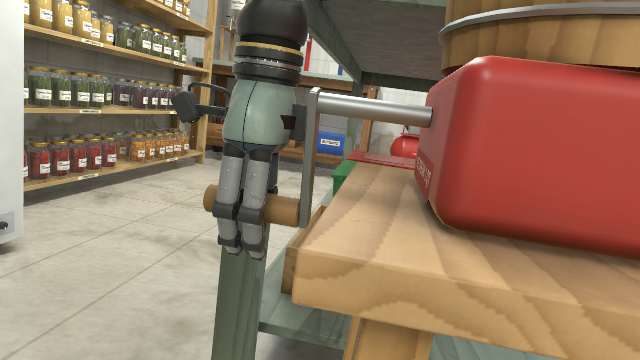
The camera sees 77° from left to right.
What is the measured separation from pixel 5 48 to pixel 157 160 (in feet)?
4.914

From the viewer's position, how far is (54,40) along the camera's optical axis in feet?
6.392

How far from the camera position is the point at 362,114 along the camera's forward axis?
0.303 m

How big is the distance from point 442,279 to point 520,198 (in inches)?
3.06

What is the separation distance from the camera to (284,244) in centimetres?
168.8

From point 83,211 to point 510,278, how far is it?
193.8cm

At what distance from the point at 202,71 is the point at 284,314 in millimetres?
2683

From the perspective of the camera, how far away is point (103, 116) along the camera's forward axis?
98.30 inches

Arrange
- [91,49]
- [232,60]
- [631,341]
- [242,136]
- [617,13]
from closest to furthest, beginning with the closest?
1. [631,341]
2. [617,13]
3. [242,136]
4. [91,49]
5. [232,60]

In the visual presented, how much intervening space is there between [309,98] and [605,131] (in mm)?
186

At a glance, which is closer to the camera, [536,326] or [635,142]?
[536,326]

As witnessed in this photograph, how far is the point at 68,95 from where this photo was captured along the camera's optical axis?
1823 millimetres

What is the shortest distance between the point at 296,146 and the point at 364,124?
2.157 feet

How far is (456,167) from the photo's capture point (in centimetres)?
21.0

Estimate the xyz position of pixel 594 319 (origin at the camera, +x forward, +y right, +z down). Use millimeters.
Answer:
(149, 101, 52)

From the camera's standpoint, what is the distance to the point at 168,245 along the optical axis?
1509 mm

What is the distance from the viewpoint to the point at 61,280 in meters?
1.152

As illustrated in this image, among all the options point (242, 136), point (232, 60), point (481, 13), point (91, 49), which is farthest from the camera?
point (232, 60)

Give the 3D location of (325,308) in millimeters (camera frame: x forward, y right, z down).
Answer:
(166, 2, 53)

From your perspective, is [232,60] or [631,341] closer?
[631,341]

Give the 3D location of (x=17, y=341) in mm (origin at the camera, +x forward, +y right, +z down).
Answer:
(873, -653, 349)

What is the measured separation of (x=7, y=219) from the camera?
123.7 centimetres
